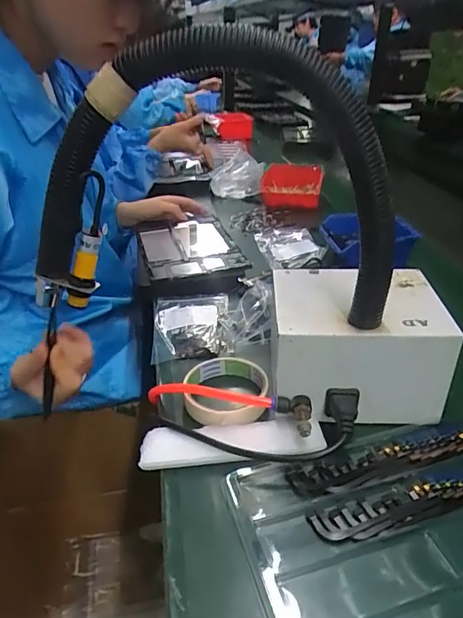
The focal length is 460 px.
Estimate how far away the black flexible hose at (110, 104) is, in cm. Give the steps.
Edges: (43, 204), (391, 204)
Real span ≈ 28.1 cm
Span in the image = 391 - 43 = 348 px
Depth = focal length * real span / span in the image = 460 * 28.1 / 348 = 37.1 cm
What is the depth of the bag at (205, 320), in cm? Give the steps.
Edges: (153, 334), (273, 307)
Real span ≈ 15.7 cm
Span in the image = sqrt((273 - 153)^2 + (334 - 307)^2) = 123 px
Depth = focal length * real span / span in the image = 460 * 15.7 / 123 = 58.7 cm
